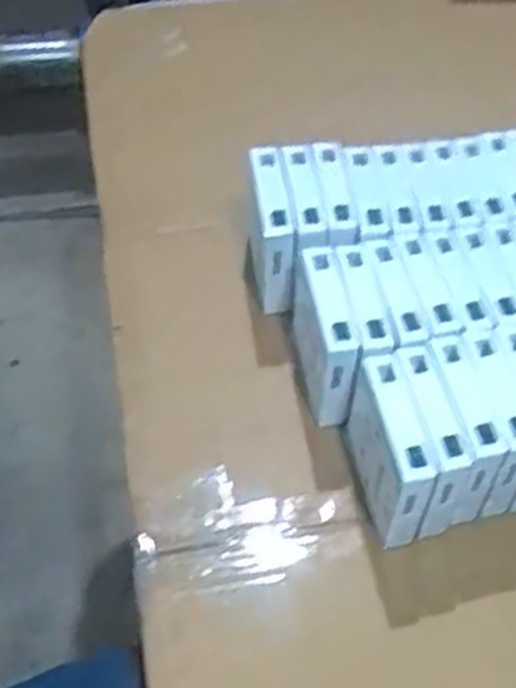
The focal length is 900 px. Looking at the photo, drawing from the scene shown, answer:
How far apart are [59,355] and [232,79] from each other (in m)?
0.83

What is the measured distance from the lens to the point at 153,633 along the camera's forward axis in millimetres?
527

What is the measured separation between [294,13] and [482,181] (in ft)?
1.16

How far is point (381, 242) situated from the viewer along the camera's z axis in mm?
594

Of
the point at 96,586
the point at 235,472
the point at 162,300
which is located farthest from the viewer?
the point at 96,586

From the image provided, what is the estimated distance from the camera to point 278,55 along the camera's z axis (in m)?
0.87

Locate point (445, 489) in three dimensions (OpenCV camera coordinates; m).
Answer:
(0.107, 0.083, 0.509)

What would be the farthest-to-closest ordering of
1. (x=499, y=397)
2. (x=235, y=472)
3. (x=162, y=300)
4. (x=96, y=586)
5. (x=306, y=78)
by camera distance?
1. (x=96, y=586)
2. (x=306, y=78)
3. (x=162, y=300)
4. (x=235, y=472)
5. (x=499, y=397)

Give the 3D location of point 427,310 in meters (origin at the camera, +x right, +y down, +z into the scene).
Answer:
(0.106, -0.021, 0.557)

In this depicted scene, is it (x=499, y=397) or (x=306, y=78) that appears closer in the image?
(x=499, y=397)

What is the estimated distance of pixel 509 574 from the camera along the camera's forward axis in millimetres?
539

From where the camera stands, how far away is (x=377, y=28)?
0.88 m

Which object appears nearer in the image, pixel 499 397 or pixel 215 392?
pixel 499 397

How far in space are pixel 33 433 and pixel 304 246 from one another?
0.99 m

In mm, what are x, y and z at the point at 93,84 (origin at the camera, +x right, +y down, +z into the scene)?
(-151, -239, 840)

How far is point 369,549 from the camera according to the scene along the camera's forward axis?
55.4 centimetres

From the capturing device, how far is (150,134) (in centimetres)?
82.8

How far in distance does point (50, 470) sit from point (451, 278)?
1.00 m

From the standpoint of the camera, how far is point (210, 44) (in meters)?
0.86

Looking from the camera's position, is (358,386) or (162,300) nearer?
(358,386)

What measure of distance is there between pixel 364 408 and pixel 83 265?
1.26 metres

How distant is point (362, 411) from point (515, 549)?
0.13 metres

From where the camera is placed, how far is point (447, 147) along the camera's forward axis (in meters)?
0.65
